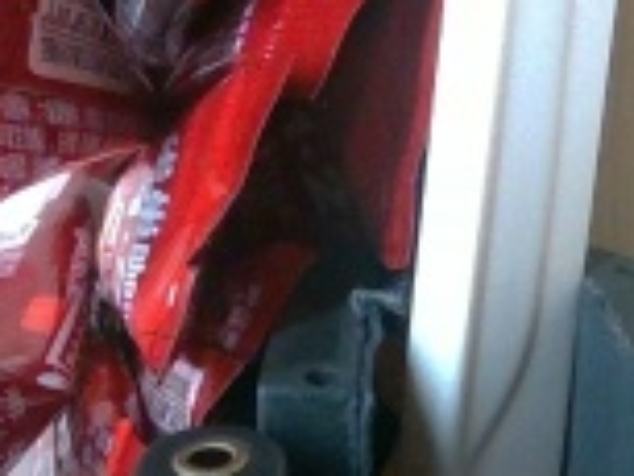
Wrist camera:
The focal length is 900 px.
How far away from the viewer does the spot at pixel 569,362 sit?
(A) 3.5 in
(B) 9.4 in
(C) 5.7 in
(A) 3.5 in
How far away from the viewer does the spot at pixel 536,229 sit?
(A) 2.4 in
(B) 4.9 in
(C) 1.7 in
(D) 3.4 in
(D) 3.4 in
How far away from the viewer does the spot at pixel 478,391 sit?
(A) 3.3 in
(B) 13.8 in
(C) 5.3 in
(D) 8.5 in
(A) 3.3 in
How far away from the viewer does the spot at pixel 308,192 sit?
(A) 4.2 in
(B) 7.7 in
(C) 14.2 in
(A) 4.2 in
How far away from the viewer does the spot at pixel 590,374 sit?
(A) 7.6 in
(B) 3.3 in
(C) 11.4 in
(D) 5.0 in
(B) 3.3 in
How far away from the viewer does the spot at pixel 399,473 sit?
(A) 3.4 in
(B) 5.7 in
(A) 3.4 in
